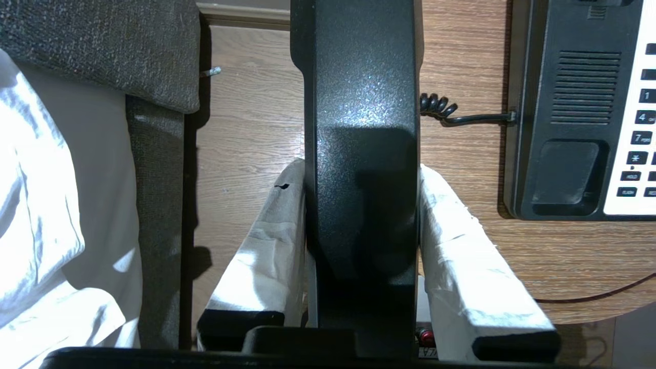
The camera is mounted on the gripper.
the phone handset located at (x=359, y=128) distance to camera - 88 millimeters
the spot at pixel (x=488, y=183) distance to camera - 289 millimeters
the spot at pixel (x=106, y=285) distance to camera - 447 millimeters
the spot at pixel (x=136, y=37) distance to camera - 460 millimeters
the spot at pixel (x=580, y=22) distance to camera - 230 millimeters
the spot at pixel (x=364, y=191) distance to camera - 89 millimeters
